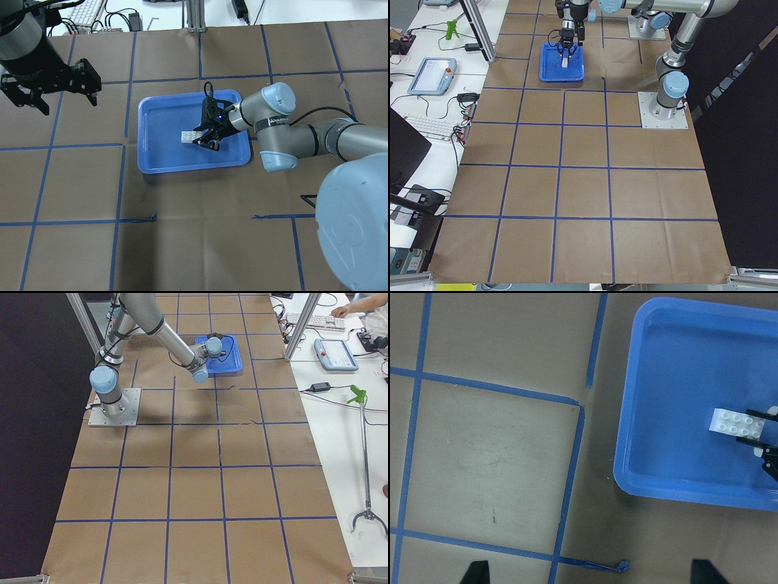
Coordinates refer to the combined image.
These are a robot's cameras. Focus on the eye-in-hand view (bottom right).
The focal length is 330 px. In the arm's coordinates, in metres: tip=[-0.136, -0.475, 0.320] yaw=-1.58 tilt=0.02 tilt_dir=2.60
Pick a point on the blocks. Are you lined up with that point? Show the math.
Blocks: at (735, 422)
Going straight down, the gripper lands at: (577, 455)
Error right in the picture ≈ 0.219 m
Error up in the picture ≈ 0.047 m
Picture right, in the arm's axes = (cos(yaw), sin(yaw)) = (cos(-1.58), sin(-1.58)) = (-0.009, -1.000)
Picture up, in the arm's axes = (-sin(yaw), cos(yaw)) = (1.000, -0.009)
Move = error right × picture right + error up × picture up = 0.219 × (-0.009, -1.000) + 0.047 × (1.000, -0.009) = (0.045, -0.219) m
Target = tip + move = (-0.136, -0.475) + (0.045, -0.219) = (-0.091, -0.694) m
Distance to move = √(0.045² + (-0.219)²) = 0.224 m
Lined up (within 0.02 m)? 0.224 ≥ 0.02, so no
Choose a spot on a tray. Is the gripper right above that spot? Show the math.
Tray: at (692, 490)
Going straight down, the gripper lands at: (577, 455)
Error right in the picture ≈ 0.162 m
Error up in the picture ≈ -0.048 m
Picture right, in the arm's axes = (cos(yaw), sin(yaw)) = (cos(-1.58), sin(-1.58)) = (-0.009, -1.000)
Picture up, in the arm's axes = (-sin(yaw), cos(yaw)) = (1.000, -0.009)
Move = error right × picture right + error up × picture up = 0.162 × (-0.009, -1.000) + (-0.048) × (1.000, -0.009) = (-0.049, -0.162) m
Target = tip + move = (-0.136, -0.475) + (-0.049, -0.162) = (-0.185, -0.637) m
Distance to move = √((-0.049)² + (-0.162)²) = 0.169 m
Lined up (within 0.02 m)? 0.169 ≥ 0.02, so no
